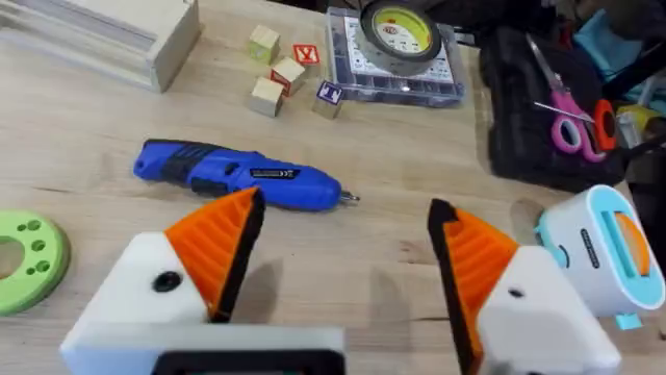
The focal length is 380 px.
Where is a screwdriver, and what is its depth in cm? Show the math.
Location: (237, 177)
Endpoints: (138, 157), (353, 194)
Apparent size = sqrt((353 - 138)^2 + (194 - 157)^2) = 218 px
Real size ≈ 22.3 cm
Distance from the camera = focal length * real size / apparent size = 380 * 22.3 / 218 = 38.9 cm
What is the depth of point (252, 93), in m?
0.431
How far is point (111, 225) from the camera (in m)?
0.362
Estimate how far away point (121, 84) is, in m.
0.426
